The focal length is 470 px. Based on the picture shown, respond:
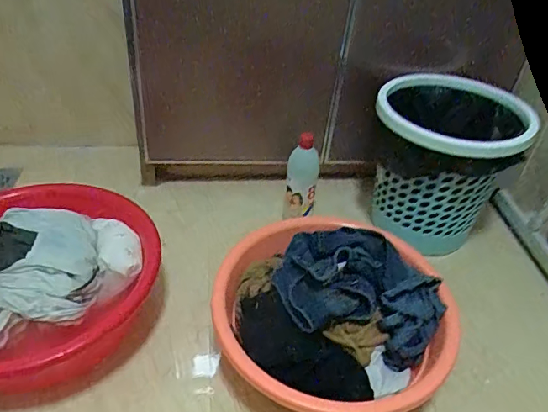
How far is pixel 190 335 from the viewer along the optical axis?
2.424ft

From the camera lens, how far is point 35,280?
66.2 cm

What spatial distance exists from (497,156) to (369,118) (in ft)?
1.001

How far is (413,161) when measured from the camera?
0.787 meters

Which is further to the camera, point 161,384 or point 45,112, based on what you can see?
point 45,112

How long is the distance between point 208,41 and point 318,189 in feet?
1.845

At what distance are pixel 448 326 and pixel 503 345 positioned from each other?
21.3 centimetres

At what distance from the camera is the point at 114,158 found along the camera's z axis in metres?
1.111

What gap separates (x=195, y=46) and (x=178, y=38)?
3.6 cm

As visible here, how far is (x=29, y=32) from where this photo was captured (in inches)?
24.99

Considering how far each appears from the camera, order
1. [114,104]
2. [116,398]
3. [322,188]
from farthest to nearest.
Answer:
[322,188], [114,104], [116,398]

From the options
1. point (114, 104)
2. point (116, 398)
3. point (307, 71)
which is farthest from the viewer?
point (114, 104)

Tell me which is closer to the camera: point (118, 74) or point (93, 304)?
point (93, 304)

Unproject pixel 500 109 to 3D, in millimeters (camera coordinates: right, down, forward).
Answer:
(418, -178, 868)

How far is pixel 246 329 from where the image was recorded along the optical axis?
66.0cm

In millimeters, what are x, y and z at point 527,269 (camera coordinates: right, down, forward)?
(462, 116, 861)

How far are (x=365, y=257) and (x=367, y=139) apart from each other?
0.408 meters

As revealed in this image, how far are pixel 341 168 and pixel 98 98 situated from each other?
53.9 cm

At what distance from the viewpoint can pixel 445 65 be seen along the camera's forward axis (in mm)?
923

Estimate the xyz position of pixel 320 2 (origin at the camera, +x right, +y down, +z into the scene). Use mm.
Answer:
(68, -298, 686)

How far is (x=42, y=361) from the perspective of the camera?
557 mm

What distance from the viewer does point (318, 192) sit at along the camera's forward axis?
1.116 m

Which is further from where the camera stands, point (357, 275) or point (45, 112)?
point (45, 112)
